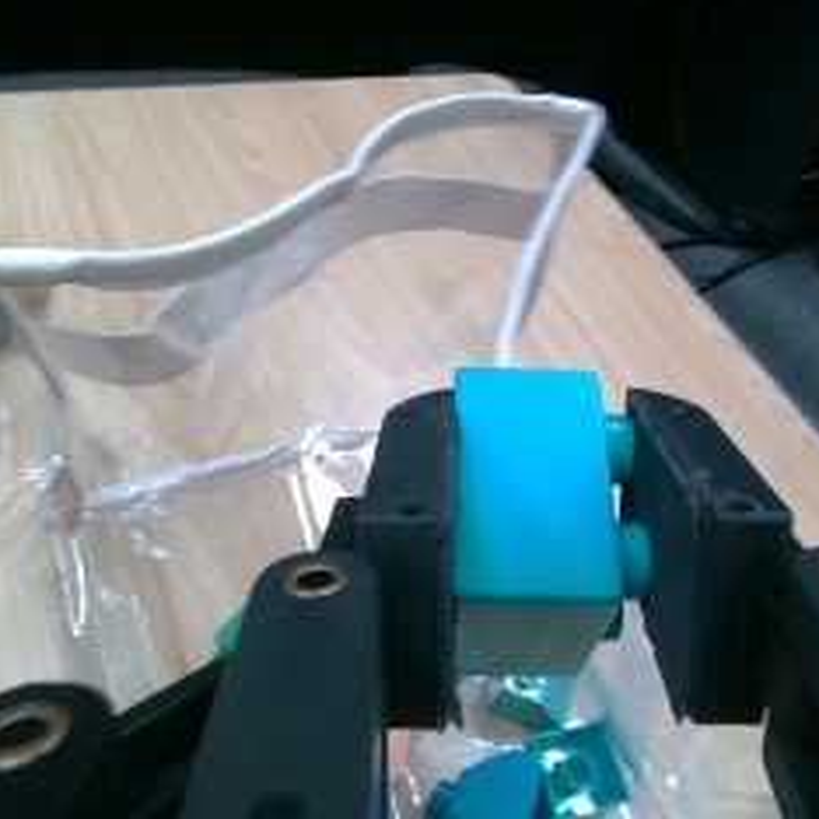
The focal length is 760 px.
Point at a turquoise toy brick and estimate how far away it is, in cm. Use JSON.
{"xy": [533, 488], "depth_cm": 9.2}
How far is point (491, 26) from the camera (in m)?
1.51
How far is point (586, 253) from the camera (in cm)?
52.9
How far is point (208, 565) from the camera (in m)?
0.33
